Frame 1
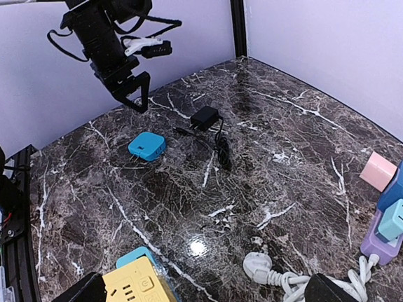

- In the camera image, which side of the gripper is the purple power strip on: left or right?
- Right
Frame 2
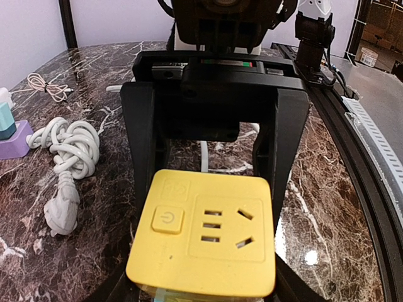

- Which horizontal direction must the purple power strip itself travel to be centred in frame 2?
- Right
